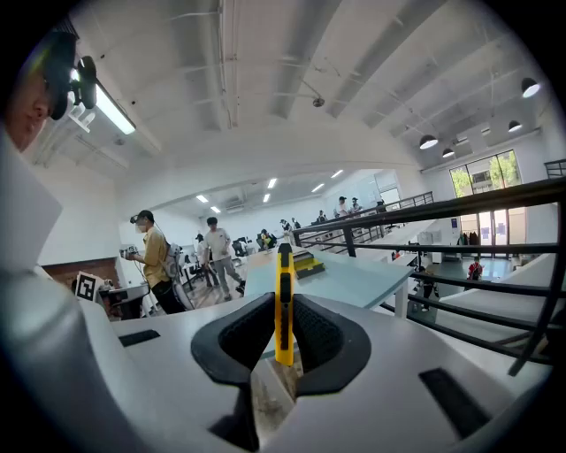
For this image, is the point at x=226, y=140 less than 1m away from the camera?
no
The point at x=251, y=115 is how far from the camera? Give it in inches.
I'd say 93.0in.
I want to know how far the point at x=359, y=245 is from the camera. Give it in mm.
1060mm.
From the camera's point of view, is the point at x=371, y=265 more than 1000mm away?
no
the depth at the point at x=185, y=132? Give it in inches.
Depth: 78.4in.
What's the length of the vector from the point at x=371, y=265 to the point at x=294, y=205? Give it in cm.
About 521.8cm apart.
